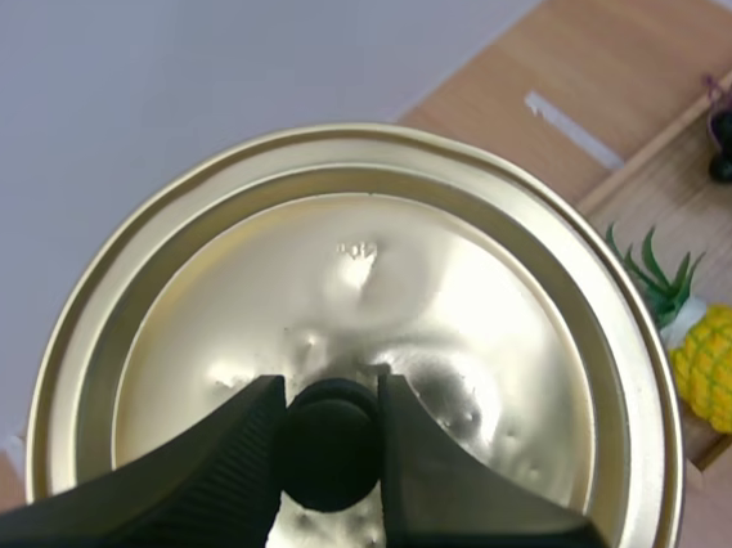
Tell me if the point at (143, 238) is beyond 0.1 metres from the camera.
Yes.
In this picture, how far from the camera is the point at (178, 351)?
Approx. 15.8 centimetres.
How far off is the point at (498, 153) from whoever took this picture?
Approx. 36.3 centimetres.
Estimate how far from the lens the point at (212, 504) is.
Approx. 8.0 centimetres.
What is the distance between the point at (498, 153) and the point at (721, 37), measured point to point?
Approx. 18.9 centimetres.
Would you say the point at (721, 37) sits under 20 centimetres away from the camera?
No.
